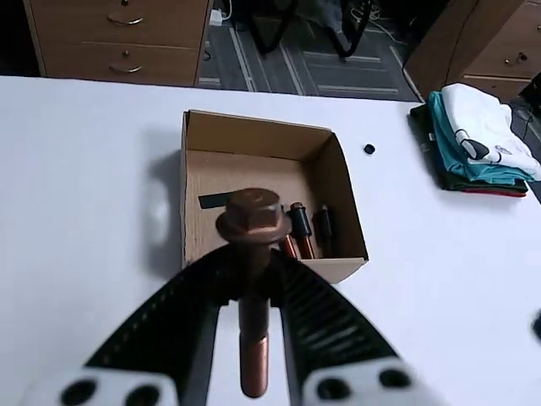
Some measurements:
Query: Which one is more in the foreground, the copper bolt seen at (251, 222) or the point at (231, 337)? Tell me briefly.
Result: The copper bolt seen at (251, 222).
Query: Taking depth into account, what's the distance between the copper bolt seen at (251, 222) and the cardboard box seen at (254, 127)? [centimeters] Tell me briefly.
Result: Around 38.2 centimeters.
Query: quick q: the point at (98, 334) farther from cam than the cardboard box seen at (254, 127)? Answer yes or no.
Result: No
Query: Camera-to-point at (114, 18) range? [centimeters] Tell me briefly.
Result: Its depth is about 138.1 centimeters.
Query: For this image, determine the depth of the point at (366, 270). [centimeters] Tell me briefly.
Result: Its depth is about 48.5 centimeters.
